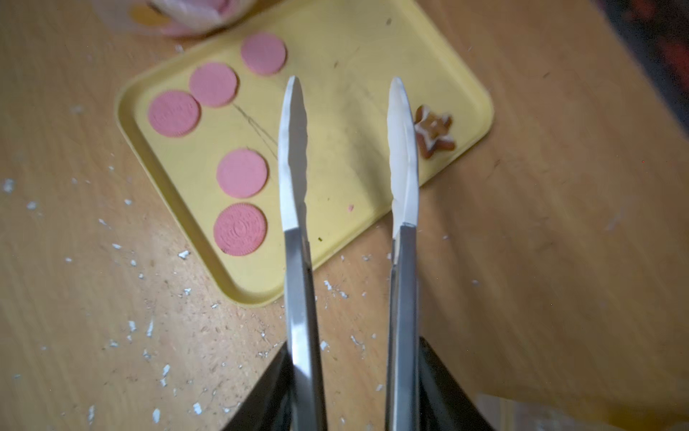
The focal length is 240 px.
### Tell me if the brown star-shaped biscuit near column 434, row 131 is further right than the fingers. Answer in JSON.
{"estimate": true}

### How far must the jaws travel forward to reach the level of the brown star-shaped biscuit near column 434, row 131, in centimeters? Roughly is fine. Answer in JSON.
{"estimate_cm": 18}

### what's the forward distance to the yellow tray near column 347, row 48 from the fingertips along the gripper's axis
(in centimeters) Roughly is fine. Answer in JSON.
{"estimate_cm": 24}

